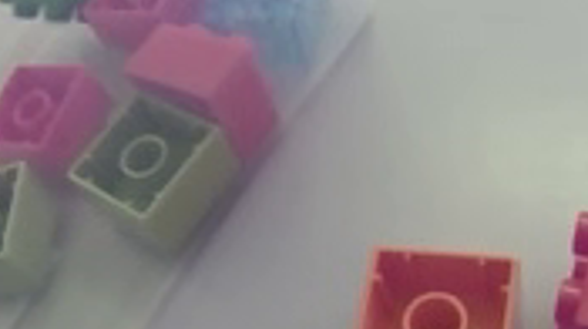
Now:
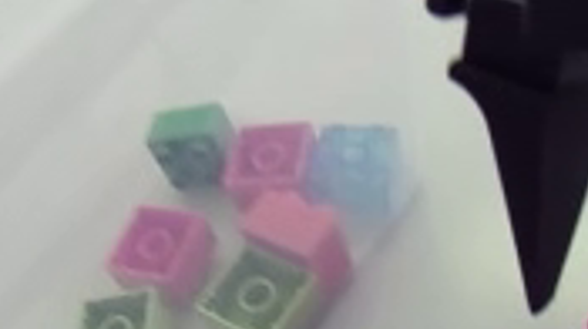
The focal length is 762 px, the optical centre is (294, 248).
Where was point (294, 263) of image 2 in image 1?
[192, 111]
